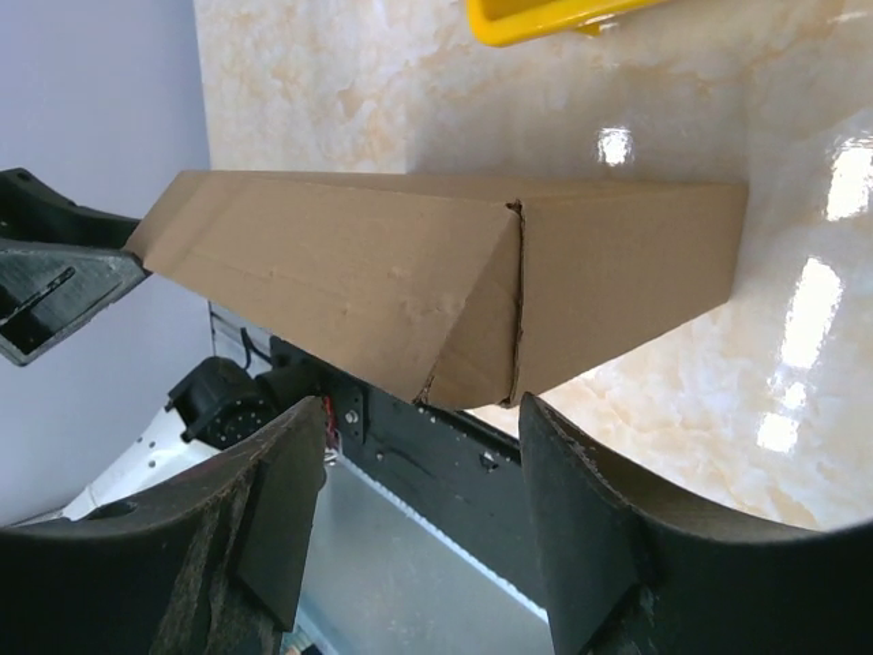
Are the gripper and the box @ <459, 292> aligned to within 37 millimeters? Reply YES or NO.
YES.
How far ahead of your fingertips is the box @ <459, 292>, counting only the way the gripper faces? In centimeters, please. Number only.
2.2
